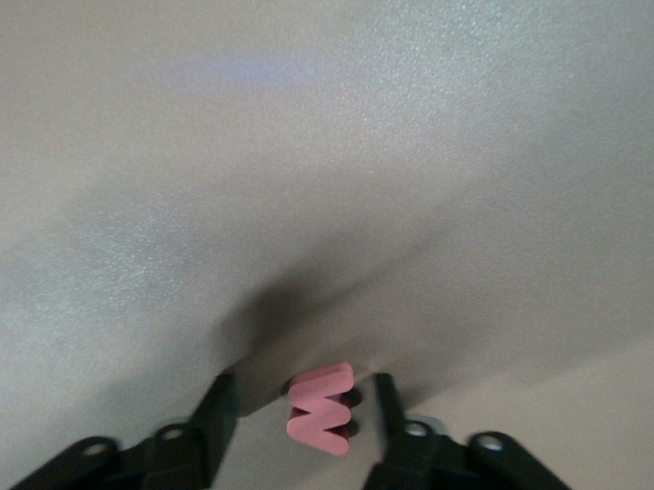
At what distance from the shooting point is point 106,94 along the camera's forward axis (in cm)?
13.0

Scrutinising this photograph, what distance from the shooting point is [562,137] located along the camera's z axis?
13.1 cm

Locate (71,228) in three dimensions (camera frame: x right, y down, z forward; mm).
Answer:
(-92, -7, 140)

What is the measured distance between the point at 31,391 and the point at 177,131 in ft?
0.39

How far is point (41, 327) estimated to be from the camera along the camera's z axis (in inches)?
5.87

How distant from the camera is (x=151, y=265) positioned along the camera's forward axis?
143 millimetres

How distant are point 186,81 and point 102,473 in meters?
0.12

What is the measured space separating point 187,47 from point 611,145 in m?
0.14

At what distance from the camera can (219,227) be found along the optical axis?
13.9 centimetres

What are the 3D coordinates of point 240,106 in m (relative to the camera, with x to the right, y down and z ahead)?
(-0.029, -0.046, 0.130)

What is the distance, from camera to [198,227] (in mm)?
139

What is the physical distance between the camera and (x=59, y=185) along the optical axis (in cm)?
13.7

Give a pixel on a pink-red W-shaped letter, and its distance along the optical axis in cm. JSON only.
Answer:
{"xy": [322, 410], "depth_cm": 14.7}

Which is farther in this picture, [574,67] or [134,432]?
[134,432]

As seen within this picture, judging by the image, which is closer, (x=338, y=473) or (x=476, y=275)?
(x=476, y=275)

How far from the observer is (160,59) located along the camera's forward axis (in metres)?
0.13

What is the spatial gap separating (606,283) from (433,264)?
6.3 cm

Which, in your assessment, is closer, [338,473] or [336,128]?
[336,128]
